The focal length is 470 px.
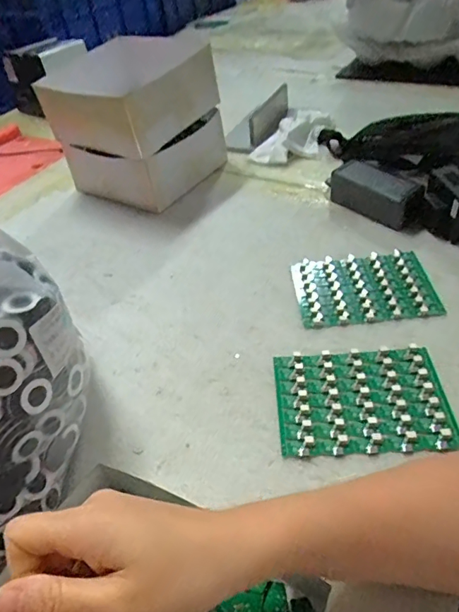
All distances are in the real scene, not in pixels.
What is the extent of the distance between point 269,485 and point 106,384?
204mm

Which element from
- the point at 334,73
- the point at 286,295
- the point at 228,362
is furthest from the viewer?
the point at 334,73

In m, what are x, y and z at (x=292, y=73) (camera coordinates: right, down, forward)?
(0.146, -0.538, 1.090)

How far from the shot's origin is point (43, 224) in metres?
0.744

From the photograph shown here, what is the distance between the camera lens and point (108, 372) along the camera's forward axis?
1.684 ft

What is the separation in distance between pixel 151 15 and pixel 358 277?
124.6 centimetres

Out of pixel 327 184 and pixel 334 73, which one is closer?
pixel 327 184

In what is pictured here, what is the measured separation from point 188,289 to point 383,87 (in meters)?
0.711

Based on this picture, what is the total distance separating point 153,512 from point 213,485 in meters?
0.157

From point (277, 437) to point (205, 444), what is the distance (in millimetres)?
67

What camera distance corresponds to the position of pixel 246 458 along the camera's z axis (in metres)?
0.425

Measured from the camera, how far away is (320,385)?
0.470 metres

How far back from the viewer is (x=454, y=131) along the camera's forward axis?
76.2 cm

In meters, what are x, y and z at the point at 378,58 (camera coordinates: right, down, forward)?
(0.337, -0.561, 1.068)

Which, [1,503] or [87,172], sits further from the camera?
[87,172]

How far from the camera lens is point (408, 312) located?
53.4 centimetres

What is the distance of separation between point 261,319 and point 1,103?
146.1 centimetres

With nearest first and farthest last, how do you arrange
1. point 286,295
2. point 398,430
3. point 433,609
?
point 433,609 < point 398,430 < point 286,295

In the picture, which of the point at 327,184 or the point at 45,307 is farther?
the point at 327,184

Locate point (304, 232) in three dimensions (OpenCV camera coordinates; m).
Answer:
(0.108, -0.106, 0.678)

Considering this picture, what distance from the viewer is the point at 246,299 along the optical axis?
57.8 cm

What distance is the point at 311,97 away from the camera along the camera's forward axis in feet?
3.674

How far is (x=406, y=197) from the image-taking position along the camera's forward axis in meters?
0.618
